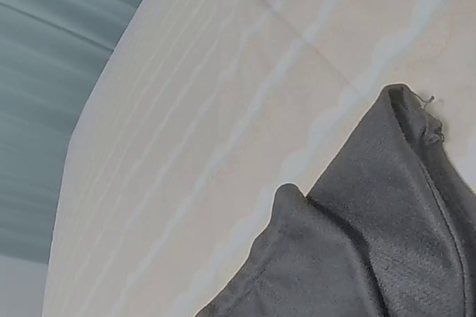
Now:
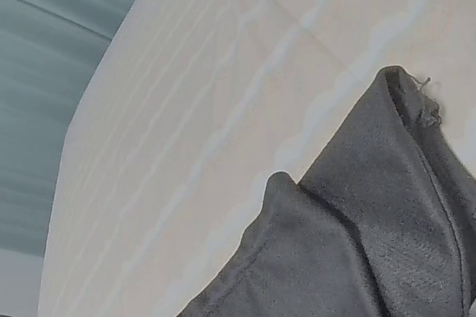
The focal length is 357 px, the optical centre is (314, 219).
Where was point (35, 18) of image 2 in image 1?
[38, 27]
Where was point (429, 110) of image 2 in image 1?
[432, 128]
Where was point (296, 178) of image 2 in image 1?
[303, 190]
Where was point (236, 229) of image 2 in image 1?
[244, 241]
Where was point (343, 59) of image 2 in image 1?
[347, 75]
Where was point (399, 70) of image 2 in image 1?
[403, 88]
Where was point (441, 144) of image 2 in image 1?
[444, 162]
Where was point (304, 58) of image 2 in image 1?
[308, 73]
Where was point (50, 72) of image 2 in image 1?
[53, 81]
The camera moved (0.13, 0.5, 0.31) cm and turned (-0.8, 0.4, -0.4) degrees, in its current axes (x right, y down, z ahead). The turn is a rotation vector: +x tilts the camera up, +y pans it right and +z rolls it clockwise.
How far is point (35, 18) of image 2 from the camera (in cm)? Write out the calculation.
Same point in image 1: (38, 27)
Lens distortion: too large to triangulate
Depth ≈ 104.7 cm
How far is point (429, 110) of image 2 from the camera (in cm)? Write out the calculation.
Same point in image 1: (432, 128)
Lens distortion: too large to triangulate
Depth ≈ 13.8 cm
